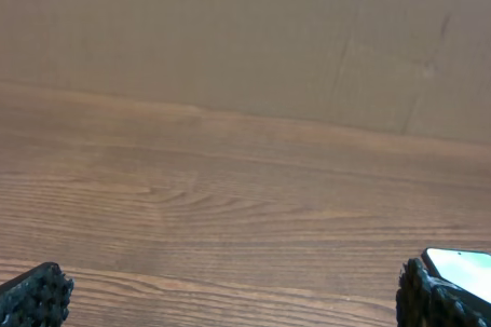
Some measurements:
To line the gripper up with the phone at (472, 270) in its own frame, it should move 22.9 centimetres right and 17.5 centimetres down.
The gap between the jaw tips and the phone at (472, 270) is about 34.3 centimetres.
